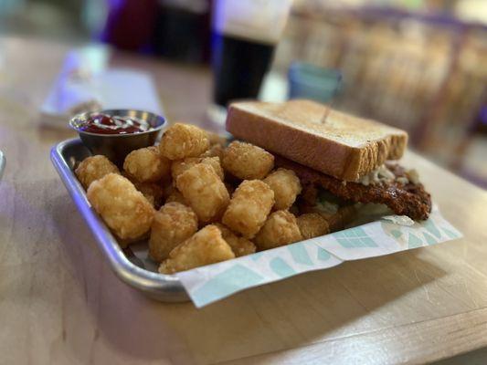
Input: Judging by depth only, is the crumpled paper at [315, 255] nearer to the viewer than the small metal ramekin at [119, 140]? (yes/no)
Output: yes
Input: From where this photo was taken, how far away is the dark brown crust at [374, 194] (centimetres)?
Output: About 47 centimetres.
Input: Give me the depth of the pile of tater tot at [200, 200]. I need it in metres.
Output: About 0.42 metres.
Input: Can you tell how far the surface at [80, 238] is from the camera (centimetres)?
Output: Close to 43 centimetres.
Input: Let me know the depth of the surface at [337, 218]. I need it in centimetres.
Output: Around 47 centimetres.
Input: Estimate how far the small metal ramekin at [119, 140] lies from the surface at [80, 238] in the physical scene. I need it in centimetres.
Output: About 9 centimetres apart.
